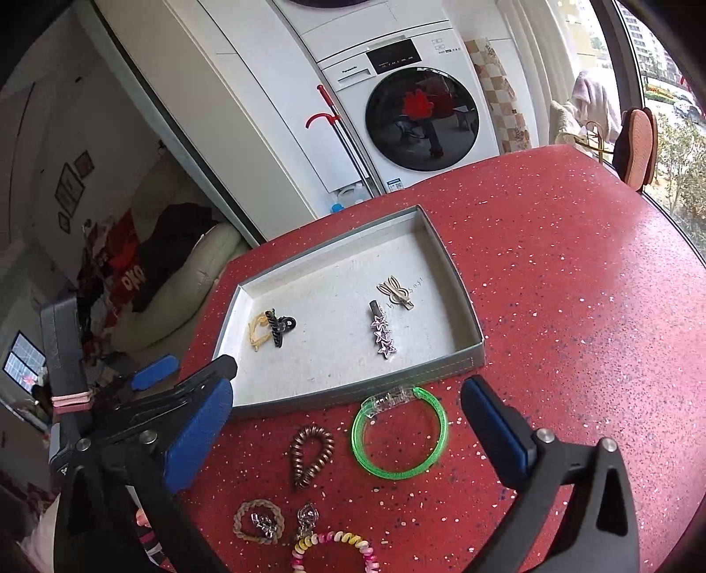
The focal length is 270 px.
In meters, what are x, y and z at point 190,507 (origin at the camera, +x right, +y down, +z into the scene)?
(-0.183, 0.244, 0.211)

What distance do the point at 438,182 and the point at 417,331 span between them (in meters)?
0.28

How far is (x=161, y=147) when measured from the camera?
1445mm

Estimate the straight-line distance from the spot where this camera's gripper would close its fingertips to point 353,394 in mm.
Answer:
87

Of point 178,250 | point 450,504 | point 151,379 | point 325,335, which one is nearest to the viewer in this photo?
point 450,504

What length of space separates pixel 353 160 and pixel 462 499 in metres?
1.04

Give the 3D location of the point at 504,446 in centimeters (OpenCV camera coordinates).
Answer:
(5.1, 4.6, 6.7)

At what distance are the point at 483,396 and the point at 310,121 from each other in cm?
101.5

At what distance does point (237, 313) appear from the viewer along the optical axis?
1.229 feet

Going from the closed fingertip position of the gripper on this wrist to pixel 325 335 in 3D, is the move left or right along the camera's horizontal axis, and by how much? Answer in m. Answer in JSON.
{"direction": "left", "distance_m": 0.022}

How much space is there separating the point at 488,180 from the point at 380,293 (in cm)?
25.2

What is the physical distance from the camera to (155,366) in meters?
0.21

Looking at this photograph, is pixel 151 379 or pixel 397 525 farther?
pixel 151 379

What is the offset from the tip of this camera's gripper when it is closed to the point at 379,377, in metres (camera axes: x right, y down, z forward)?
(0.023, 0.019, 0.060)

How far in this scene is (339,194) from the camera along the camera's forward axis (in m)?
1.29

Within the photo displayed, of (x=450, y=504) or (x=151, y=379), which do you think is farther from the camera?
(x=151, y=379)

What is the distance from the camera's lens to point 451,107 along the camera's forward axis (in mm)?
855

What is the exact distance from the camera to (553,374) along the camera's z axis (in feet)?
0.51

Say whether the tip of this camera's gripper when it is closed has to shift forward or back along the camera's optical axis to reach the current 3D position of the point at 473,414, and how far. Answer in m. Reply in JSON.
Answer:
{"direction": "back", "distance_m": 0.038}

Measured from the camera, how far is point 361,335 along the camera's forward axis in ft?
0.87

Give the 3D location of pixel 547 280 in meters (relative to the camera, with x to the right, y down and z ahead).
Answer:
(0.189, -0.019, 0.203)

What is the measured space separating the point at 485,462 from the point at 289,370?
0.687 ft

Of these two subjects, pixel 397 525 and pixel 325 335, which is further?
pixel 325 335

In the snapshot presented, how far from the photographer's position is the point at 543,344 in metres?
0.17

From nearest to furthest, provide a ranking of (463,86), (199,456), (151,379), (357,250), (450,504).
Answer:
(199,456), (450,504), (151,379), (357,250), (463,86)

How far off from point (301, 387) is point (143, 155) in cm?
232.6

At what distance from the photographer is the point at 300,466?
0.643 feet
